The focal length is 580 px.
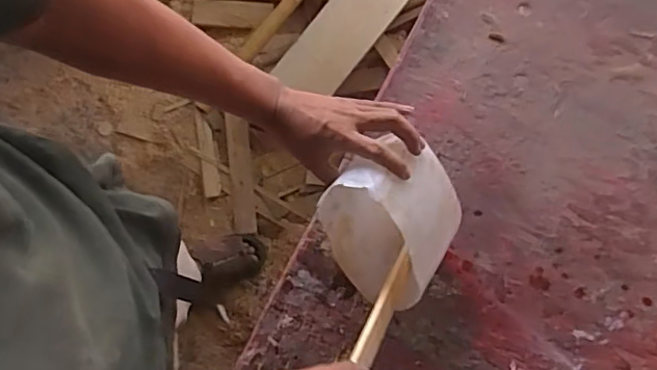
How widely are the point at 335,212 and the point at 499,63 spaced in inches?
12.84

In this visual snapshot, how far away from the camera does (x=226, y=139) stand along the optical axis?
150.4 centimetres

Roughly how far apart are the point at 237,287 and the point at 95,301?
106.8 centimetres

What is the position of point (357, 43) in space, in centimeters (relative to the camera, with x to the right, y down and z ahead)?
(7.2, -35.9, 147.2)

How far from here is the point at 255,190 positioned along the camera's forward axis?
1507 mm

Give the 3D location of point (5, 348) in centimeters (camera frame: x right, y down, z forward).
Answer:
(-17.0, 8.6, 30.8)

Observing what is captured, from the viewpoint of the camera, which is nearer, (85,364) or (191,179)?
(85,364)

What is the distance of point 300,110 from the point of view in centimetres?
59.8

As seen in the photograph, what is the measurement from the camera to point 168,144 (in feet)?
5.16

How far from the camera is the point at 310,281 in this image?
0.71 m

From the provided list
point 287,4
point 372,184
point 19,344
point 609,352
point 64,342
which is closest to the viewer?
point 19,344

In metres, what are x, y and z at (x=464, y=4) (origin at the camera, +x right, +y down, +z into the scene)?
(0.183, -0.244, 0.787)

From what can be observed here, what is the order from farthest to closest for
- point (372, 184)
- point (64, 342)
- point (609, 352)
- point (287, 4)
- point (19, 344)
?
point (287, 4) → point (609, 352) → point (372, 184) → point (64, 342) → point (19, 344)

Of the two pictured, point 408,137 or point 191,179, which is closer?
point 408,137

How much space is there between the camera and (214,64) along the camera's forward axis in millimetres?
552

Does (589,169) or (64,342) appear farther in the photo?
(589,169)

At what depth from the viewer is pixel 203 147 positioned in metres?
1.55

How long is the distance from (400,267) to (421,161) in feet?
0.40

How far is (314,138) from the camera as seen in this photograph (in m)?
0.59

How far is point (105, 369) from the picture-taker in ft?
1.25

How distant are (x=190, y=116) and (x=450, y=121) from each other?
3.183 feet

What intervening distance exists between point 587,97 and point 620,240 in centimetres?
19.0

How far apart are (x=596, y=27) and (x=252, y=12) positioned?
1054mm
